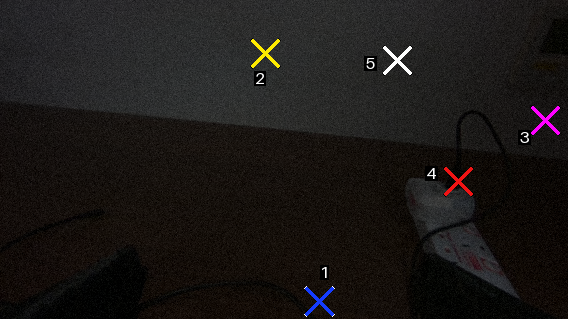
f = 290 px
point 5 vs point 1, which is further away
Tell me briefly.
Ranking point 5 and point 1 by depth, the farther comes out as point 5.
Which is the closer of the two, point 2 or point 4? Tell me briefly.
Between point 4 and point 2, the nearer to the camera turns out to be point 4.
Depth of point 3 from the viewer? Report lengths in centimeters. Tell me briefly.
From the viewpoint of this photo, point 3 is 54.7 cm away.
